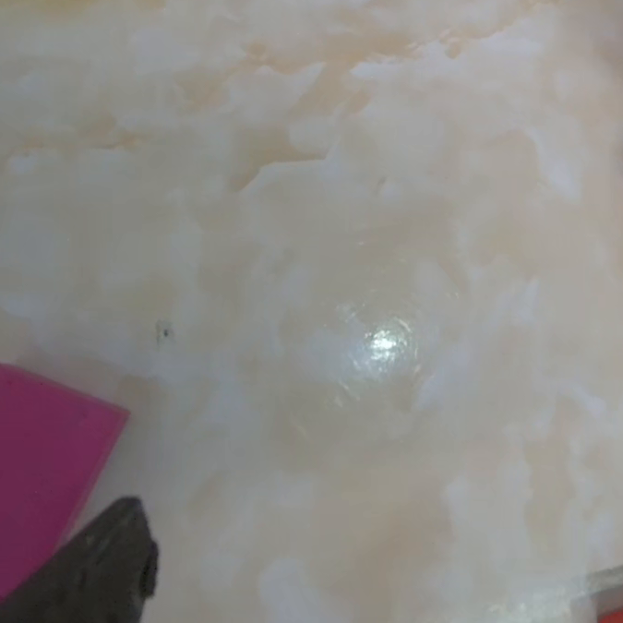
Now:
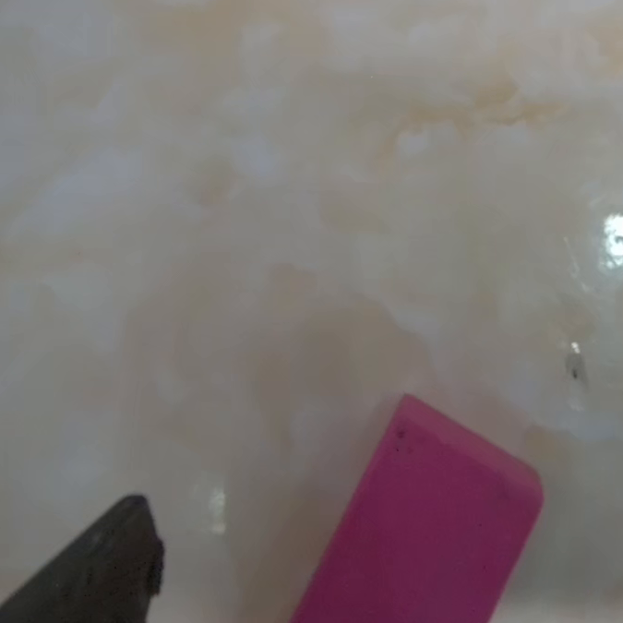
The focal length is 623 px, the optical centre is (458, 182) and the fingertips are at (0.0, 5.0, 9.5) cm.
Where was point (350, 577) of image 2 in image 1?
out of view
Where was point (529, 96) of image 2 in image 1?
[126, 128]
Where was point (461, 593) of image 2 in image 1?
[40, 509]
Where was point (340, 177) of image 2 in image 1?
out of view
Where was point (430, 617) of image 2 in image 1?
[11, 527]
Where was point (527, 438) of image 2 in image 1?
[121, 386]
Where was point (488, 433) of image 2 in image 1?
[84, 386]
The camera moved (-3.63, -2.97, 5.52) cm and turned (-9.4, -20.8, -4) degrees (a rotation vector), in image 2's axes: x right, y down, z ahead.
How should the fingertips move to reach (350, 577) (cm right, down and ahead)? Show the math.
Same point in image 1: out of view, so can't triangulate
Depth by eye ≈ 10.2 cm
Right of the camera ≈ -1.8 cm
Down from the camera ≈ 6.1 cm
From the fingertips = (right, down, depth) - fingertips = (-1.8, 6.1, 10.2) - (0.0, 5.0, 9.5) = (-1.8, 1.1, 0.7) cm
Between the fingers? maybe
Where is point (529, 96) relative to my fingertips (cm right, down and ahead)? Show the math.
Same point in image 1: (126, 128)
Lens distortion: small
Corrected for the turn = (126, 128) rotated by (9.4, 20.8, 4) degrees = (381, 20)
Disparity in x = 381 - 529 = -148 px
Pixels from centre = 381 - 458 = -77 px
Depth = (focal length × move right - pixels from centre × move ahead) / disparity = (623 × (-3.63) - (-77) × 5.52) / (-148) = (-2261.49 - (-425.04)) / (-148) = -1836.45 / (-148) = 12.4 cm
Right of the camera = (x - centre x) × depth / focal length = (529 - 458) × 12.4 / 623 = 1.4 cm
Down from the camera = (y - centre y) × depth / focal length = (96 - 182) × 12.4 / 623 = -1.7 cm
From the fingertips = (right, down, depth) - fingertips = (1.4, -1.7, 12.4) - (0.0, 5.0, 9.5) = (1.4, -6.7, 2.9) cm
Between the fingers? no
